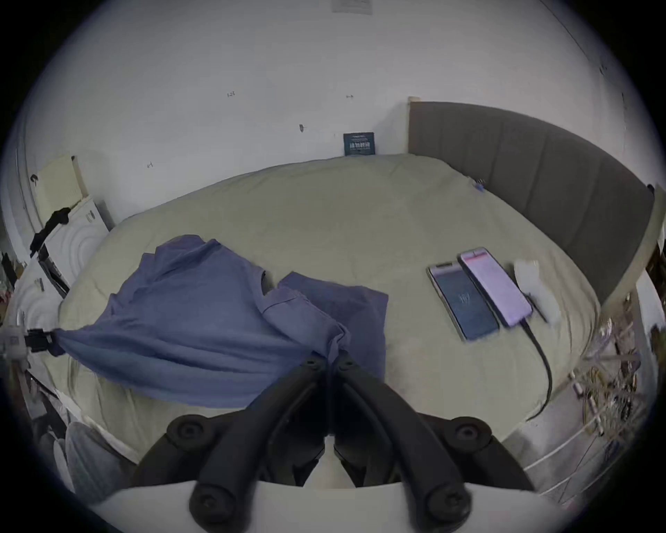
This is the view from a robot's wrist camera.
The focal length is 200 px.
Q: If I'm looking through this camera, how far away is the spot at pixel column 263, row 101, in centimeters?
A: Approximately 73.7 centimeters
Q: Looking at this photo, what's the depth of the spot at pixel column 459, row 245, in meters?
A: Approximately 0.339 meters
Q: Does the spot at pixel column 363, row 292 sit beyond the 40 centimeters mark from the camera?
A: No
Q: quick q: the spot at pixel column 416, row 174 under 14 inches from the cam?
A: No
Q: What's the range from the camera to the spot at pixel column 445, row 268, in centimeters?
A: Approximately 30.9 centimeters
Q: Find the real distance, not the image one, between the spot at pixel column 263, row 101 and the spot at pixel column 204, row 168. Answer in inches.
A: Approximately 19.9 inches
